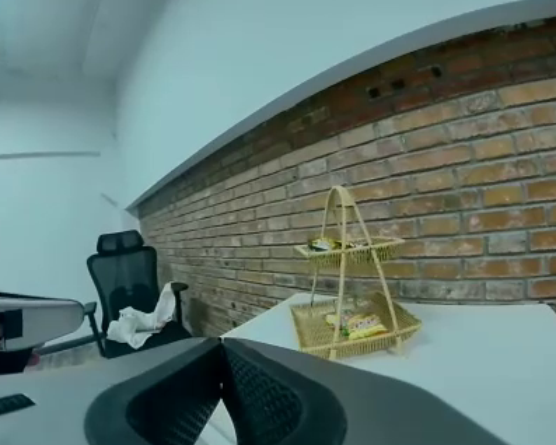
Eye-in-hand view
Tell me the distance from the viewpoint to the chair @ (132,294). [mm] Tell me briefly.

The camera sees the chair @ (132,294) at a depth of 1161 mm.

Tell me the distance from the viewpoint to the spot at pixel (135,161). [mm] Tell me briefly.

The camera sees the spot at pixel (135,161) at a depth of 1490 mm.

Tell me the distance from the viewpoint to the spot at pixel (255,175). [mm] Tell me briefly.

The camera sees the spot at pixel (255,175) at a depth of 896 mm.

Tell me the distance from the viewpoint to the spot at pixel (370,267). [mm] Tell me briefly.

The camera sees the spot at pixel (370,267) at a depth of 654 mm.

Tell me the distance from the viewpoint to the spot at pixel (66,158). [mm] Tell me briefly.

The camera sees the spot at pixel (66,158) at a depth of 1453 mm.

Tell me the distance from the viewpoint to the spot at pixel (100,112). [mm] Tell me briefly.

The camera sees the spot at pixel (100,112) at a depth of 1742 mm.

